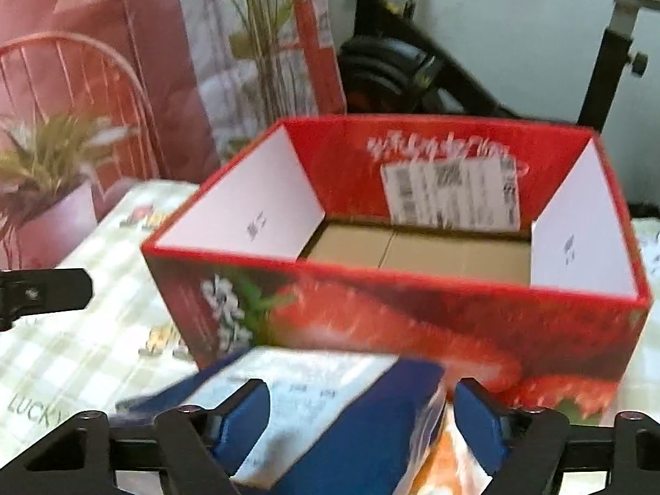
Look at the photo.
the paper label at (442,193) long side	13 centimeters
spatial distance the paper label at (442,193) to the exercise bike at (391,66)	74 centimeters
